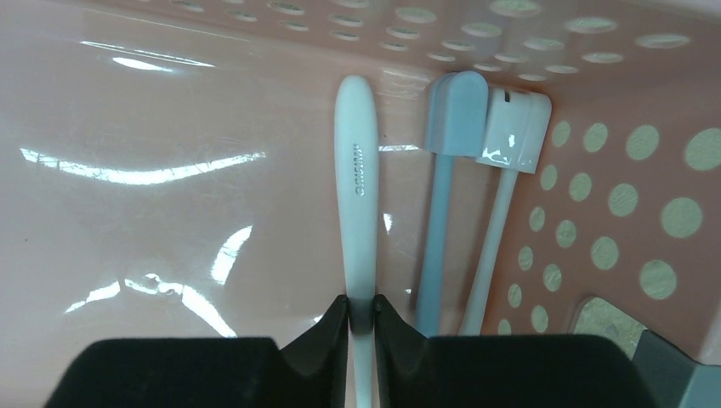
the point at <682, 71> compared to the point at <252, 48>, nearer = point at <682, 71>
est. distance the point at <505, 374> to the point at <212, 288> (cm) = 13.7
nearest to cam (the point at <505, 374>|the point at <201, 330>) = point at <505, 374>
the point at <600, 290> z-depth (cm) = 9.7
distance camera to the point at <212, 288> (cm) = 14.6
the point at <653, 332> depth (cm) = 8.2
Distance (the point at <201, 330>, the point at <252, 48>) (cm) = 11.1
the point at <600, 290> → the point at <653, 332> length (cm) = 1.7
